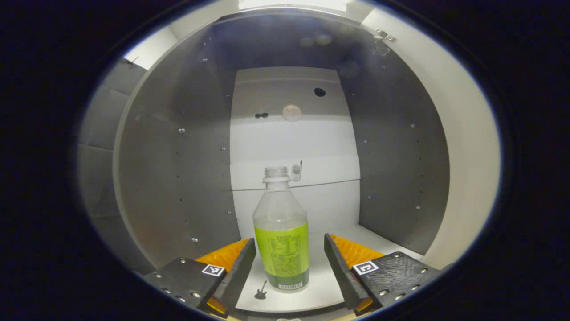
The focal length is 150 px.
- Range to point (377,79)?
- 8.7 in from the camera.
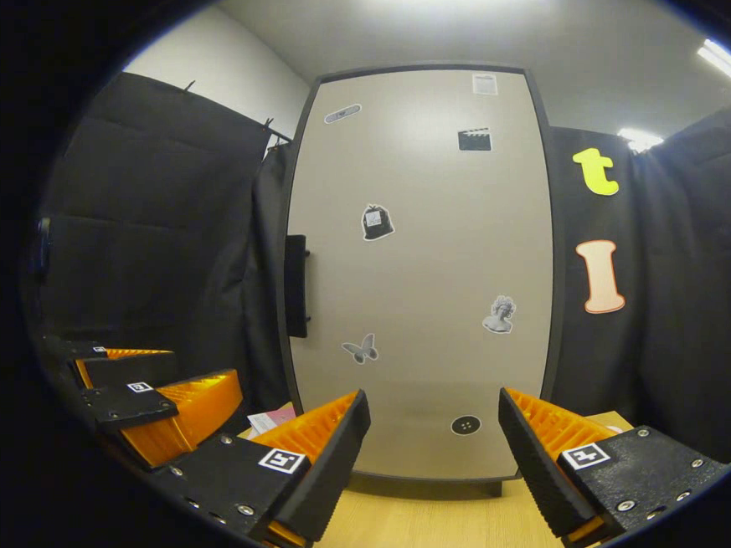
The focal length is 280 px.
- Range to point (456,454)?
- 11.9 in from the camera.
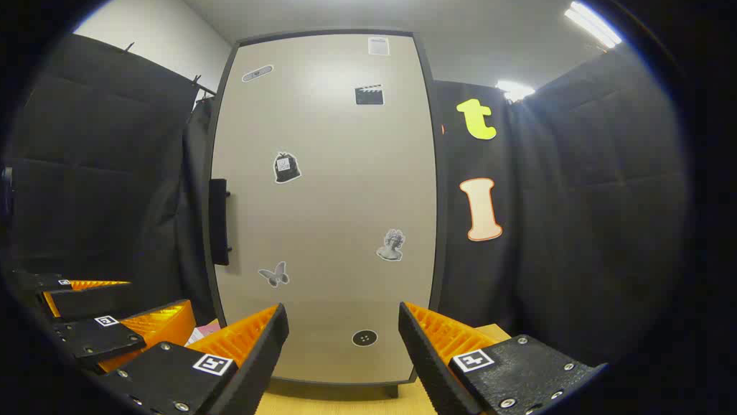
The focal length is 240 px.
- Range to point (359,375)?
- 12.9 in from the camera.
